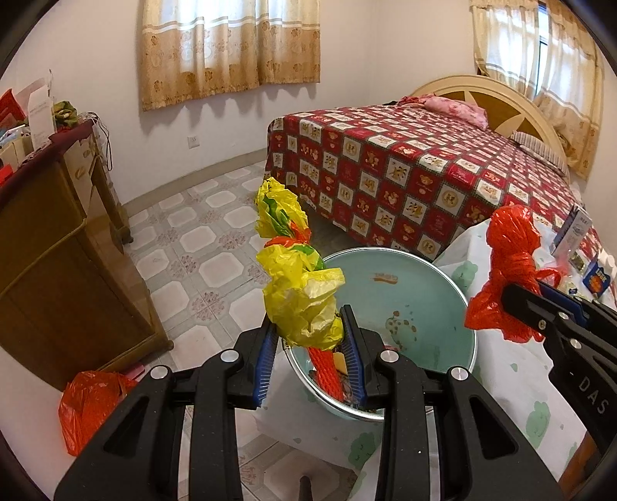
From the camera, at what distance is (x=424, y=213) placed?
0.69 m

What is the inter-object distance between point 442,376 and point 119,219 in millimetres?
1554

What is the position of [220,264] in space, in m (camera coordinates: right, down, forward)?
(-0.424, 0.051, 1.088)

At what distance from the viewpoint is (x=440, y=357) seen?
0.26 meters

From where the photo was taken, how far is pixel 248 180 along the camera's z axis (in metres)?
1.71

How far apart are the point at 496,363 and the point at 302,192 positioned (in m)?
1.07

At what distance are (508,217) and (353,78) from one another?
9.099 feet

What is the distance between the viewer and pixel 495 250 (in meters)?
0.12

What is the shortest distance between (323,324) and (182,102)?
178.5cm

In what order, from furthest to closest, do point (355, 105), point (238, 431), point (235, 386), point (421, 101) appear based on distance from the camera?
point (355, 105)
point (421, 101)
point (238, 431)
point (235, 386)

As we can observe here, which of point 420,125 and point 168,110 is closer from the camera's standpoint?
point 420,125

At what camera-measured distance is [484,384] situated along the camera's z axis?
164mm

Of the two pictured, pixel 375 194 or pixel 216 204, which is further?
pixel 216 204

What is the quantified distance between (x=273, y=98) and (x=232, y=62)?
1.798 ft

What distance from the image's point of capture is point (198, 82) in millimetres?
1132

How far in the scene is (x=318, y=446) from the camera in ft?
0.98

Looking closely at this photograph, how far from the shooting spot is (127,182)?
49.57 inches

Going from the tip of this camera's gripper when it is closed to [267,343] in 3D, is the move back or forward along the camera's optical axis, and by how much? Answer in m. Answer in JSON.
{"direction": "back", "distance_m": 0.042}

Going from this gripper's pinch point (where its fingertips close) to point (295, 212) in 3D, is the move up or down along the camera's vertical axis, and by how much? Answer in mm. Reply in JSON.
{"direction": "up", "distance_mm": 58}

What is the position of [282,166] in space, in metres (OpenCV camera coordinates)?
(-0.130, -0.435, 1.133)

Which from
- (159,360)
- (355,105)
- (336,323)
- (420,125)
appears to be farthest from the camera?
(355,105)

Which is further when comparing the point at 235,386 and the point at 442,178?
the point at 442,178

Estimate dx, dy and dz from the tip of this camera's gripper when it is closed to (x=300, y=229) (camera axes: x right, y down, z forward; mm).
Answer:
(-4, -49, 4)

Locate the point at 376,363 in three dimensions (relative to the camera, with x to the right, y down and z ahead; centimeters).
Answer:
(2.3, 3.8, 7.4)

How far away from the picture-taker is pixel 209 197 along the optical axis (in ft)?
5.04

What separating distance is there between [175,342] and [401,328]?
0.82 m

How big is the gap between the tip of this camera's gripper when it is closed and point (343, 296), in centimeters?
23.2
